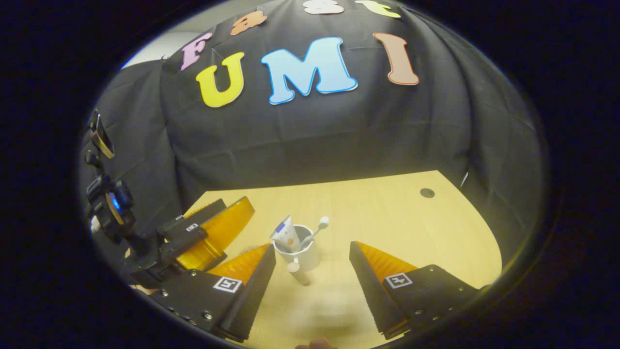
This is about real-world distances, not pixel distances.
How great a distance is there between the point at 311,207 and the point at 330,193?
0.09 meters

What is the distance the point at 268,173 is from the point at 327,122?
36.9cm

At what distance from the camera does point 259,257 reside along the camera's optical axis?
11.1 centimetres

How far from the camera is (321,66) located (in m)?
0.42

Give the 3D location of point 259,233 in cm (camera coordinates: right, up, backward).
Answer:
(-14.1, -17.4, -38.8)

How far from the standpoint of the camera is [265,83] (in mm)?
488

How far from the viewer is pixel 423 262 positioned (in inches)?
8.25

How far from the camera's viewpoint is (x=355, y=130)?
52.7 centimetres

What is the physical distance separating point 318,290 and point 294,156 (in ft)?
1.78

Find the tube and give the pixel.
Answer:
(285, 233)

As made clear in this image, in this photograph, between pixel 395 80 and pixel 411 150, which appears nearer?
pixel 395 80

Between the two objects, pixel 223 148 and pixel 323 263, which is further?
pixel 223 148

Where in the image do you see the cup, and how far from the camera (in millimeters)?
[301,253], 226 millimeters

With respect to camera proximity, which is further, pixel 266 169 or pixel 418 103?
pixel 266 169

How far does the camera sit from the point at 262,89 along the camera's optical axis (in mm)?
504

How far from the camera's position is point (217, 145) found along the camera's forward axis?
65.4 cm

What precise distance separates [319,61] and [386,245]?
0.67 m

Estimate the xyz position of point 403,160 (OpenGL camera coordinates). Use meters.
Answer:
(0.376, 0.083, -0.548)

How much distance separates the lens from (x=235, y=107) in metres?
0.55
